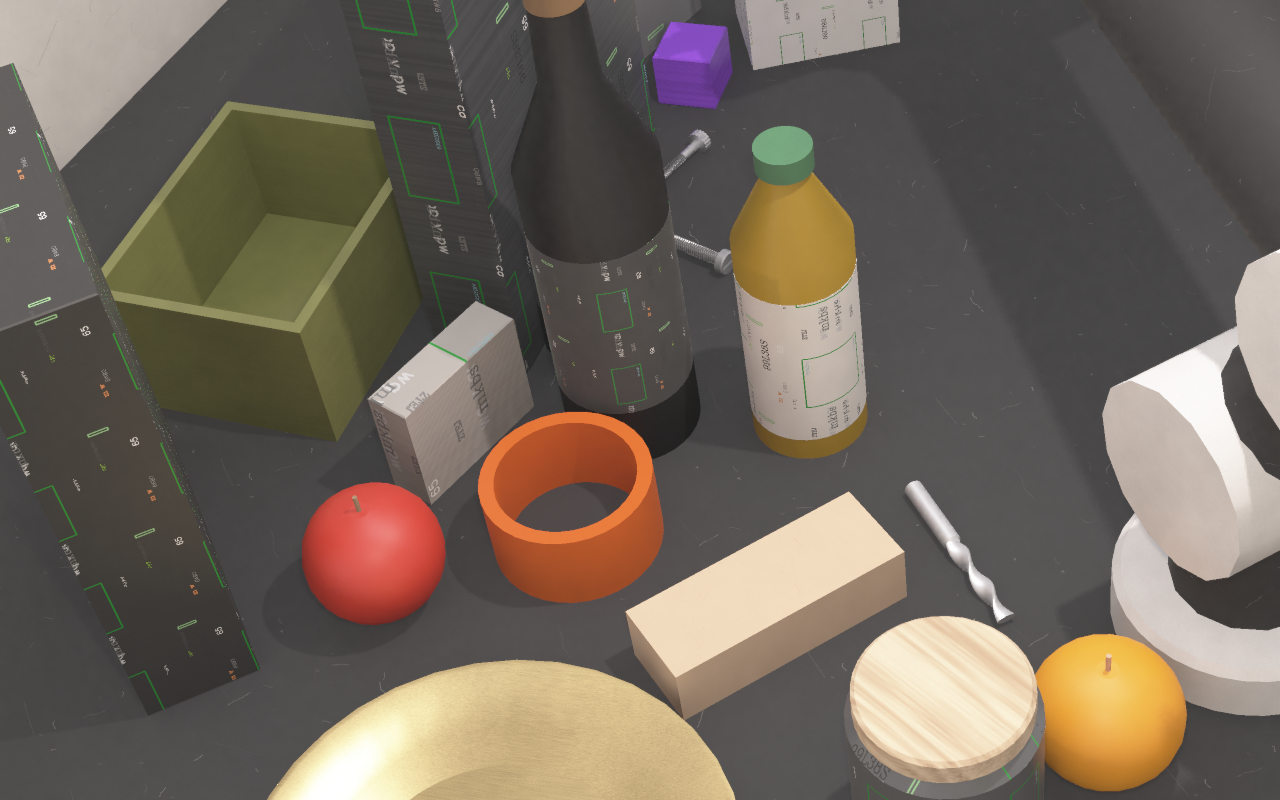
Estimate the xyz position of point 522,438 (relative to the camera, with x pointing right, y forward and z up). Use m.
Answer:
(-0.063, 1.113, -0.020)

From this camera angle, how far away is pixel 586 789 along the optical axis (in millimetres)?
1006

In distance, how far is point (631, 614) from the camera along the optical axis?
1.04 meters

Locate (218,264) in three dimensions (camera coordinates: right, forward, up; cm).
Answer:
(-26.2, 129.8, 8.4)

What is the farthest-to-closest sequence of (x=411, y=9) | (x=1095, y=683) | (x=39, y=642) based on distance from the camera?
(x=39, y=642) → (x=411, y=9) → (x=1095, y=683)

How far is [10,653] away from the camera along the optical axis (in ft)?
3.67

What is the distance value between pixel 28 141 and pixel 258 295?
32.0 centimetres

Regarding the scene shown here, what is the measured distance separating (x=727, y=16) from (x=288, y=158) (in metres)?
0.33

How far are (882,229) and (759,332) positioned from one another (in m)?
0.21

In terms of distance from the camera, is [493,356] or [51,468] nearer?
[51,468]

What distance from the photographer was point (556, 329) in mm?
1099

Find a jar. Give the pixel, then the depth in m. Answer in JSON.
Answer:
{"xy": [944, 716], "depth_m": 0.889}

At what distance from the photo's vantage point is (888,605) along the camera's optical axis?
1.06 meters

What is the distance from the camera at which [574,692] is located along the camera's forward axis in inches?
40.57

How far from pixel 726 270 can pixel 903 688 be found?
40.5 centimetres

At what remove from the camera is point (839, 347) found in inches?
42.85

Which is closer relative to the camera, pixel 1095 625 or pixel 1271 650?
pixel 1271 650

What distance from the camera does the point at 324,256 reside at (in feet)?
4.28
